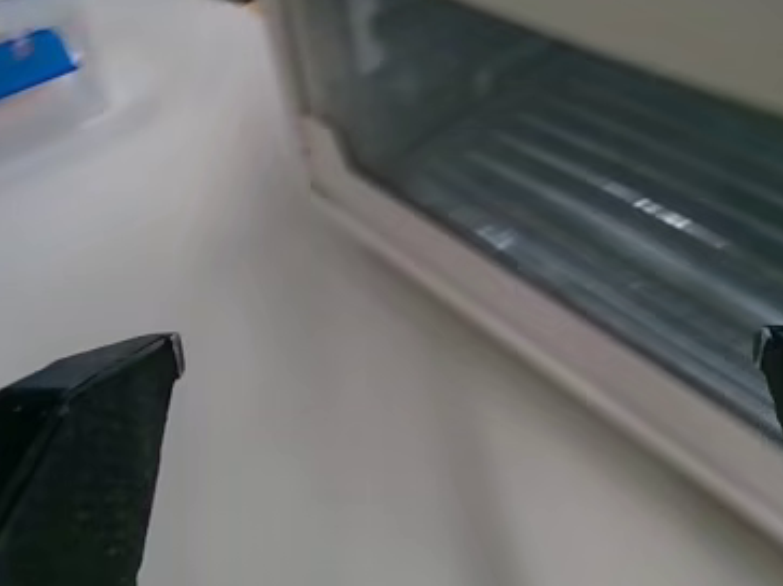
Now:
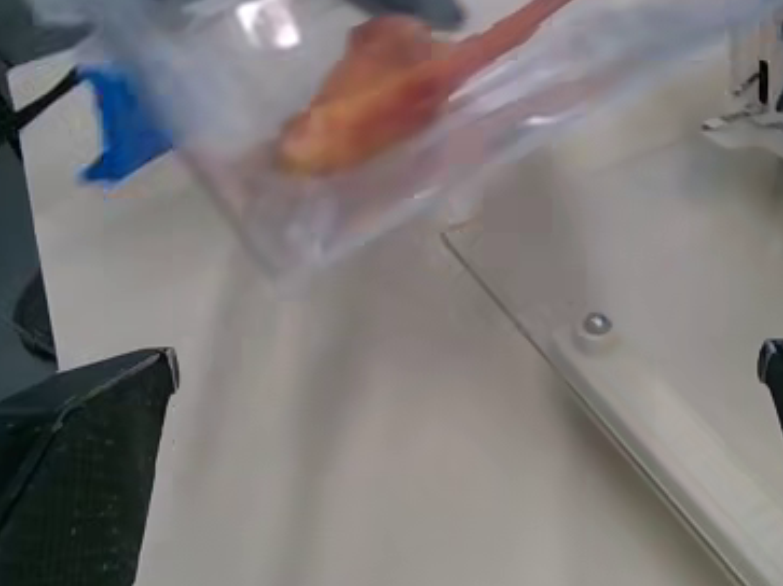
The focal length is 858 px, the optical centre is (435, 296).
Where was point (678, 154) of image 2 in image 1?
[256, 226]
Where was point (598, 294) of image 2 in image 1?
hidden
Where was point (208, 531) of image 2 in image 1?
out of view
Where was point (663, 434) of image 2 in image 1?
out of view
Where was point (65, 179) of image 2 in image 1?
out of view
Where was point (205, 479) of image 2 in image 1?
out of view
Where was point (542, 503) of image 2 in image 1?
out of view
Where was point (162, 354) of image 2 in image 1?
on the gripper
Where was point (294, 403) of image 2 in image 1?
out of view
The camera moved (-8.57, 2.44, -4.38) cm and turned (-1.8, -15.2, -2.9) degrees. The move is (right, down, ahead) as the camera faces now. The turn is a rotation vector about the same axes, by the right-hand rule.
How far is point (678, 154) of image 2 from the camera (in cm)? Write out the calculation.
In image 1: (256, 226)
Lens distortion: small
Without the rotation = (256, 226) rotated by (1.8, 15.2, 2.9) degrees = (490, 197)
Shift in x = 490 - 678 = -188 px
Pixels from centre = 490 - 435 = 55 px
Depth = (focal length · move right - pixels from centre · move ahead) / shift = (858 · (-8.57) - 55 · (-4.38)) / (-188) = (-7353.06 - (-240.9)) / (-188) = -7112.16 / (-188) = 37.8 cm
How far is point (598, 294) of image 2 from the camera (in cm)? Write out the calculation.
In image 1: hidden, so can't triangulate
Depth by eye ≈ 32.4 cm
